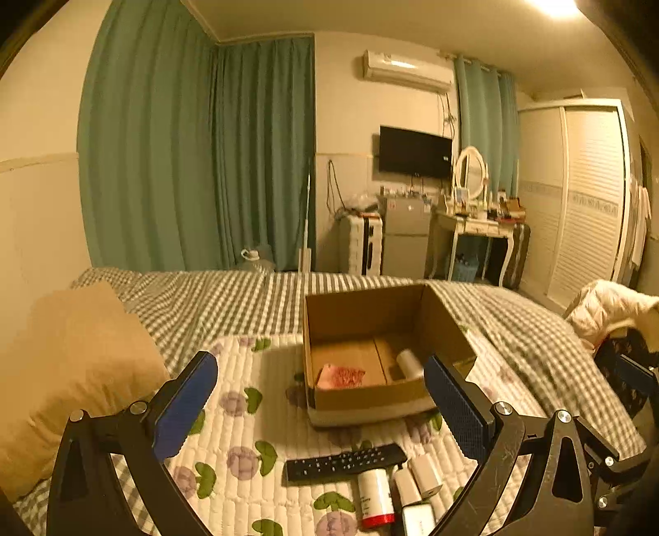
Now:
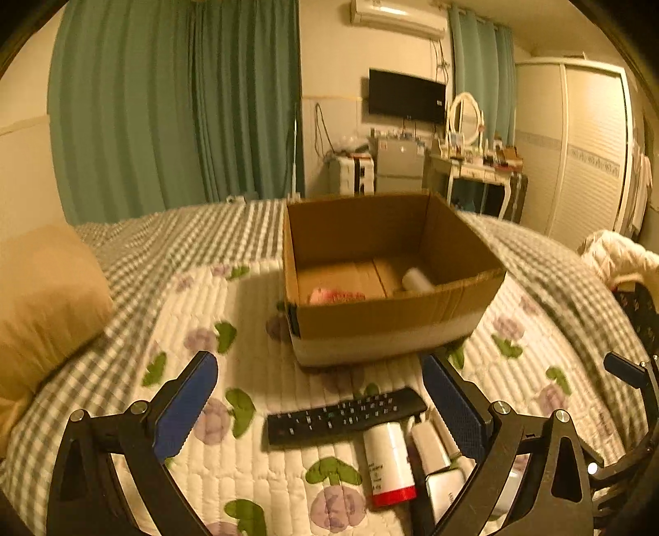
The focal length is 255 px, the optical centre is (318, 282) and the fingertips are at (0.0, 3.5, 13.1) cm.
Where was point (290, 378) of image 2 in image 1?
[304, 434]
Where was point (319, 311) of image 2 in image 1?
[330, 394]
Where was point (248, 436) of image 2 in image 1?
[271, 475]
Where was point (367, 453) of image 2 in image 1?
[359, 490]
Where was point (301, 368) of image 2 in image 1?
[312, 427]
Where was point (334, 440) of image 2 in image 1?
[336, 480]
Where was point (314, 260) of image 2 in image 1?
[325, 339]
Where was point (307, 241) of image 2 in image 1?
[320, 324]
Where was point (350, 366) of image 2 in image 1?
[350, 427]
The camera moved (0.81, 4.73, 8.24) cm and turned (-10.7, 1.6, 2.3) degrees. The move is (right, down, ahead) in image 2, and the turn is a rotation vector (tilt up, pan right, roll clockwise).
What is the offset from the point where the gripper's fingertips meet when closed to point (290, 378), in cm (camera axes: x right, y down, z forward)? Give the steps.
In image 1: (304, 434)
Lens distortion: significant, but it mostly cancels in the depth
With the camera's turn undone = (304, 434) rotated by (10.7, -1.6, -2.3) degrees = (303, 376)
Shift in x = 303 − 290 = 13 px
Pixels from centre = 303 − 318 = -15 px
Depth = (focal length × move right − pixels from centre × move ahead) / shift = (255 × 0.81 − (-15) × 8.24) / 13 = (206.55 − (-123.6)) / 13 = 330.15 / 13 = 25.4 cm
Right of the camera ≈ -3.0 cm
Down from the camera ≈ 10.2 cm
From the fingertips = (right, down, depth) − fingertips = (-3.0, 10.2, 25.4) − (0.0, 3.5, 13.1) = (-3.0, 6.7, 12.3) cm
Between the fingers? no
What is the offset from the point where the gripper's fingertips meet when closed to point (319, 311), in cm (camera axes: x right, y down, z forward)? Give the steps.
In image 1: (330, 394)
Lens distortion: too large to triangulate
Depth ≈ 18.6 cm
Right of the camera = (x − centre x) × depth / focal length = (319 − 318) × 18.6 / 255 = 0.1 cm
Down from the camera = (y − centre y) × depth / focal length = (311 − 282) × 18.6 / 255 = 2.1 cm
From the fingertips = (right, down, depth) − fingertips = (0.1, 2.1, 18.6) − (0.0, 3.5, 13.1) = (0.1, -1.4, 5.5) cm
Between the fingers? no
